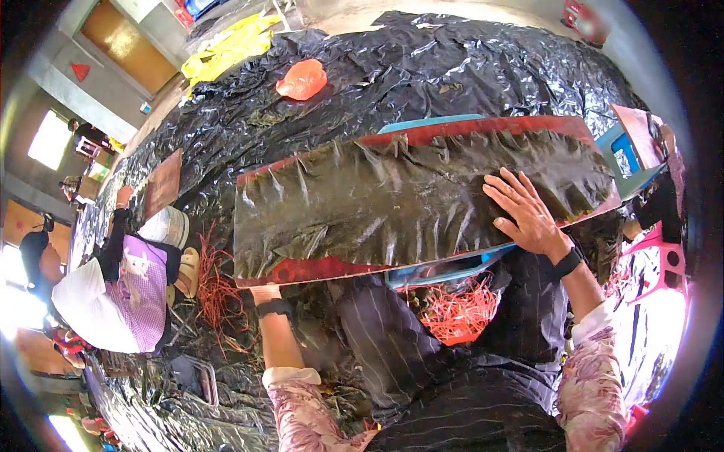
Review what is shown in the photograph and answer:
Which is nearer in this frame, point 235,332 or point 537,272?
point 537,272

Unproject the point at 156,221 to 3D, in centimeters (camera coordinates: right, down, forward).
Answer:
(-92.3, -1.3, 84.9)

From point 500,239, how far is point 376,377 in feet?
1.055

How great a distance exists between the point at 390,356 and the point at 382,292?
12.0cm

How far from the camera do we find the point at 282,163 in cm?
45.6

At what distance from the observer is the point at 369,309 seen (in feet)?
1.214

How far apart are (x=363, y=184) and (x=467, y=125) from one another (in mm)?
241

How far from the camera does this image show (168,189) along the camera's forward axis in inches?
26.97

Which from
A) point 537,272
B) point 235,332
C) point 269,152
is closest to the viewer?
point 537,272

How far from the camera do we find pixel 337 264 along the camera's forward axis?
371 millimetres

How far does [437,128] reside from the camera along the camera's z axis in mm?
393

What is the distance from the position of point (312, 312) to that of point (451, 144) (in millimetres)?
655

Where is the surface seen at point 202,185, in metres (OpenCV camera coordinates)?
(-0.804, -0.212, 1.098)

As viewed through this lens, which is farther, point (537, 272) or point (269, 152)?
point (269, 152)

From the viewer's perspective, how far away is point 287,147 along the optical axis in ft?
3.409

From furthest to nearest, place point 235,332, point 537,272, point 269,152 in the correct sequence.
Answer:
point 269,152 → point 235,332 → point 537,272

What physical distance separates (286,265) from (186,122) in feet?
5.466

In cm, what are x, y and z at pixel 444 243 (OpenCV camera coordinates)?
(15.2, 3.0, 33.8)

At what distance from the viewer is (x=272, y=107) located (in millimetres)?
1120

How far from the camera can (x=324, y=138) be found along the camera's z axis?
3.280 ft

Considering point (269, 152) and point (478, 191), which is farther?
point (269, 152)

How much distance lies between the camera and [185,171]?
1.173 m

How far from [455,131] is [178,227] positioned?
1.260 metres
